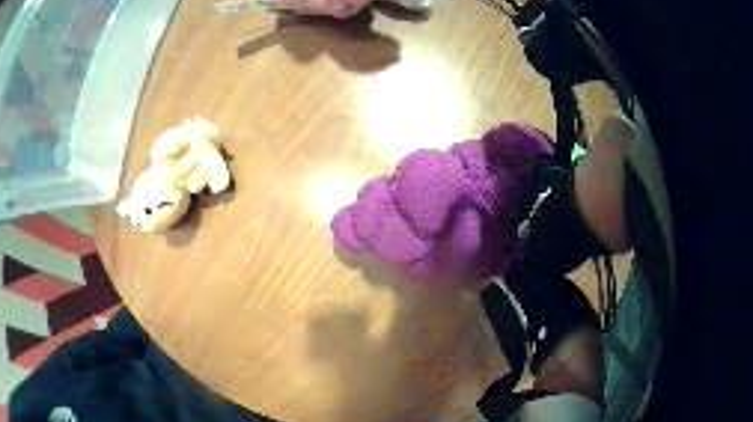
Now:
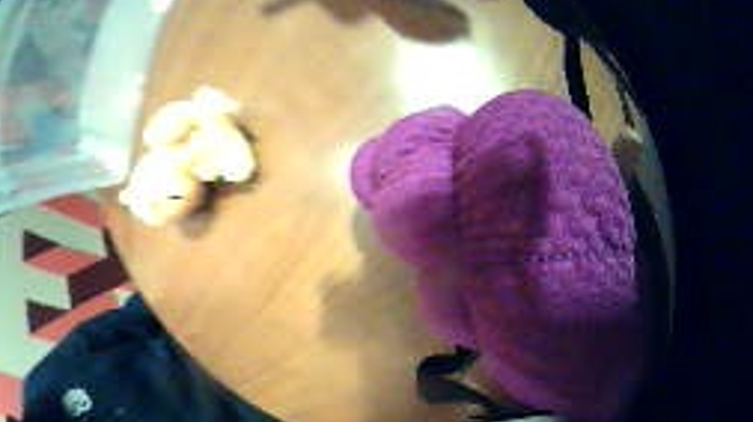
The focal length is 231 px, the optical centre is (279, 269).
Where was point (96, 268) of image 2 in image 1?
[74, 297]
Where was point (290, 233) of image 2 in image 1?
[262, 233]
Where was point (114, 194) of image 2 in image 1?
[101, 212]
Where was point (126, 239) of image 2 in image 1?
[112, 252]
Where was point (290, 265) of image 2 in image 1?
[263, 262]
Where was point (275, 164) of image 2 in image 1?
[248, 178]
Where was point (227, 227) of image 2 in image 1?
[209, 233]
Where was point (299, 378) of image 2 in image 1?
[278, 370]
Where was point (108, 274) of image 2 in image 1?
[87, 301]
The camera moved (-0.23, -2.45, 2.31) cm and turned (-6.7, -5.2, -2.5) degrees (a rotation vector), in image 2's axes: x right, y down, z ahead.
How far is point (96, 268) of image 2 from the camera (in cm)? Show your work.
Same point in image 1: (74, 297)
Lens distortion: too large to triangulate
Estimated depth ≈ 127.8 cm
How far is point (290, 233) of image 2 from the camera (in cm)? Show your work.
Same point in image 1: (262, 233)
Lens distortion: small
Corrected for the turn = (262, 233) rotated by (6.7, 5.2, 2.5) degrees = (285, 205)
Disparity in y = 205 - 233 = -28 px
Pixels from centre = 205 - 269 = -64 px
Depth = (focal length * move down - pixels from centre * move ahead) / disparity = (231 * (-2.45) - (-64) * 2.31) / (-28) = (-565.95 - (-147.84)) / (-28) = -418.11 / (-28) = 14.9 cm
